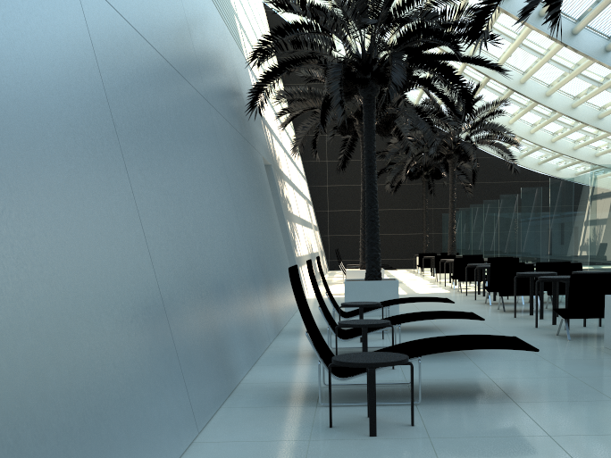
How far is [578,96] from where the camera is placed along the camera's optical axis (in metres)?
26.4

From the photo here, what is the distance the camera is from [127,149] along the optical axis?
5691 mm

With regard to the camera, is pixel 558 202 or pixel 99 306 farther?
pixel 558 202

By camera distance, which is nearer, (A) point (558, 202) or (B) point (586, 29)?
(A) point (558, 202)

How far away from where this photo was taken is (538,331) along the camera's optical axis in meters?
11.1

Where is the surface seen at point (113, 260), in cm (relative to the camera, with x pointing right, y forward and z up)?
(-112, 465, -19)

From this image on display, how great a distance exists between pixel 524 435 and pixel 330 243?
34.3m

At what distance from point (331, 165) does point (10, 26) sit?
35601 millimetres

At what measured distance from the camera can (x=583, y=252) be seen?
52.3ft

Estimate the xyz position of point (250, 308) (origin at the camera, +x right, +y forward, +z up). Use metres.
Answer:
(-0.67, 9.51, -0.97)

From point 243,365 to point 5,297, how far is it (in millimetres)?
4997

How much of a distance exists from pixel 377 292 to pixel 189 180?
23.1 feet

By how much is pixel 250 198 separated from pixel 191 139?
13.6ft

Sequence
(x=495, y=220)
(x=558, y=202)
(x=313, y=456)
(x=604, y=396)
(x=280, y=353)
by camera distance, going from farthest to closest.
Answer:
(x=495, y=220) > (x=558, y=202) > (x=280, y=353) > (x=604, y=396) > (x=313, y=456)

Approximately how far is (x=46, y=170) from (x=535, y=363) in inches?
232

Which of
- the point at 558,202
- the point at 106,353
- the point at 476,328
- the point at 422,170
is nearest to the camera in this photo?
the point at 106,353

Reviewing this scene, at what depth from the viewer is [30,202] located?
12.1 feet

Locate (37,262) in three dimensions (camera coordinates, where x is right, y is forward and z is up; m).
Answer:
(-1.19, 3.55, -0.16)

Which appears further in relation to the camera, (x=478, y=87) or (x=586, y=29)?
(x=478, y=87)

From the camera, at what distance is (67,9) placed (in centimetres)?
519

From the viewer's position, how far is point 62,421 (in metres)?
3.29

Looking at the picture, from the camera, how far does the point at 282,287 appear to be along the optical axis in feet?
46.2

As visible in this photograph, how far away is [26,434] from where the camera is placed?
295 centimetres
